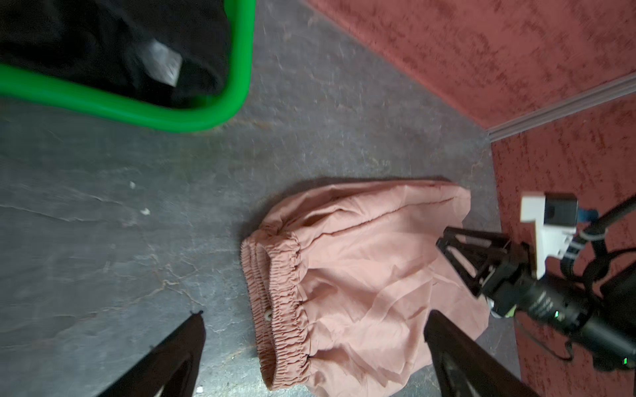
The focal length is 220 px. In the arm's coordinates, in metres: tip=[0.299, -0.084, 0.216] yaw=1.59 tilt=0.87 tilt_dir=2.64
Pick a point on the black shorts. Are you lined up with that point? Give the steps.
Black shorts: pixel (103, 41)
Spot straight below the gripper: (224, 285)
Error right in the image ≈ -0.122 m
Error up in the image ≈ 0.181 m
Image right, in the arm's axes = (cos(yaw), sin(yaw)) = (cos(1.59), sin(1.59)) = (-0.019, 1.000)
Image up, in the arm's axes = (-sin(yaw), cos(yaw)) = (-1.000, -0.019)
Move = error right × image right + error up × image up = -0.122 × (-0.019, 1.000) + 0.181 × (-1.000, -0.019) = (-0.179, -0.125) m
New position = tip + move = (0.299, -0.084) + (-0.179, -0.125) = (0.120, -0.209) m
Length of the move = √((-0.179)² + (-0.125)²) = 0.218 m
Lined up (within 0.02 m)? 0.218 ≥ 0.02, so no
